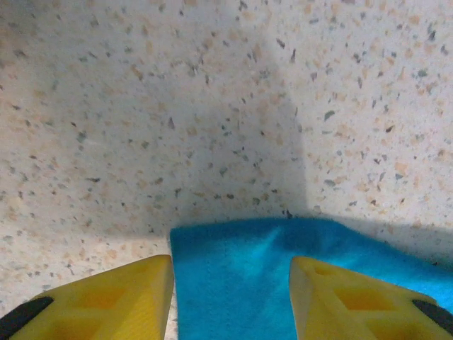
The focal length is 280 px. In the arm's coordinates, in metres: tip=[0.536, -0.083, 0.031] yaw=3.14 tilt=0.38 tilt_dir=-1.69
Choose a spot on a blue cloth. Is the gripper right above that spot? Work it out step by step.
Blue cloth: at (231, 265)
Where the gripper would land: (228, 255)
Error right in the image: about 0.001 m
Error up in the image: about -0.004 m
Image right, in the arm's axes = (cos(yaw), sin(yaw)) = (cos(3.14), sin(3.14)) = (-1.000, 0.002)
Image up, in the arm's axes = (-sin(yaw), cos(yaw)) = (-0.002, -1.000)
Move = error right * image right + error up * image up = 0.001 * (-1.000, 0.002) + (-0.004) * (-0.002, -1.000) = (-0.001, 0.004) m
New position = tip + move = (0.536, -0.083) + (-0.001, 0.004) = (0.535, -0.079) m
Distance to move = sqrt((-0.001)^2 + 0.004^2) = 0.004 m
Lined up (within 0.02 m)? 0.004 < 0.02, so yes
